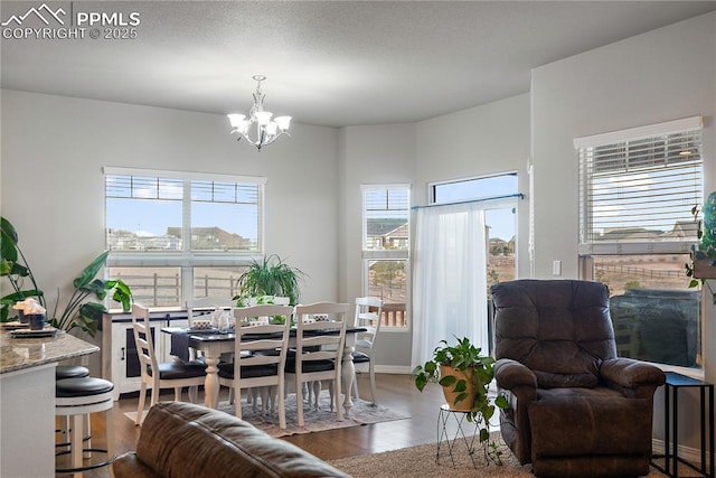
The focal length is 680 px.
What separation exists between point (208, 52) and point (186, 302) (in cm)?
279

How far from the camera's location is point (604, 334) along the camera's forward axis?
4.64 meters

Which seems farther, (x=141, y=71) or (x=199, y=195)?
(x=199, y=195)

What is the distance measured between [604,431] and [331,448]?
1.88 meters

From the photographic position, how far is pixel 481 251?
23.7 ft

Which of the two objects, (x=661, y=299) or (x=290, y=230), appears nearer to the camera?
(x=661, y=299)

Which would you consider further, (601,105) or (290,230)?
(290,230)

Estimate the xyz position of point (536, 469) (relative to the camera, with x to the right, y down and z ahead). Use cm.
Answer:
(103, 133, 394)

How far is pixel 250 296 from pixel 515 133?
130 inches

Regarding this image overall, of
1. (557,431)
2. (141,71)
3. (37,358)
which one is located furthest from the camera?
(141,71)

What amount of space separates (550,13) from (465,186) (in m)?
3.14

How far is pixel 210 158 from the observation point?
759cm

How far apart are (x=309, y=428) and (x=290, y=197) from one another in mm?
3411

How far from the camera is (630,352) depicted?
5.01m

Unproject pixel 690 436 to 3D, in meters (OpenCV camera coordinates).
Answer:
(2.21, 1.31, 4.53)

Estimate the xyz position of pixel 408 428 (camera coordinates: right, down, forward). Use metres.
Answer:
(0.40, 1.49, 5.37)

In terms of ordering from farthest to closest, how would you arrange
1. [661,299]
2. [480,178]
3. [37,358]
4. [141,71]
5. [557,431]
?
[480,178] → [141,71] → [661,299] → [557,431] → [37,358]

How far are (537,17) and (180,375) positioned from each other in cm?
369

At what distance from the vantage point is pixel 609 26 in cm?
480

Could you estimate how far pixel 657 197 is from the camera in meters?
4.84

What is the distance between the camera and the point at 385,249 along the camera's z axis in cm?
822

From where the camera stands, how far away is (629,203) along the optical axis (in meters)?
5.05

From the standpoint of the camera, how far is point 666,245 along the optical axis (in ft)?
15.7
